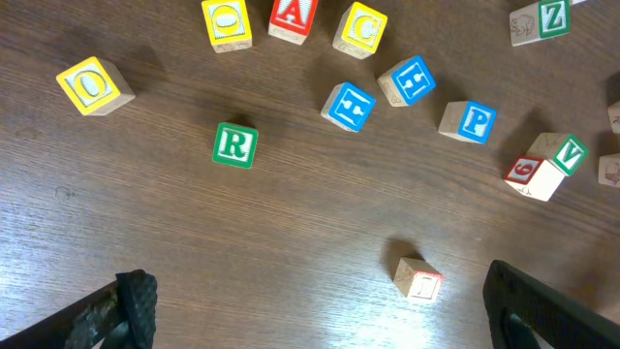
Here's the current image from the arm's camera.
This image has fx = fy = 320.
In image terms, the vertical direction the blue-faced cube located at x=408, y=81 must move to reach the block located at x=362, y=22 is up.
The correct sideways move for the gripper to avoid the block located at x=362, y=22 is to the left.
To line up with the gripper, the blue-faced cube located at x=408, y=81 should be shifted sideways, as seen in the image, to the left.
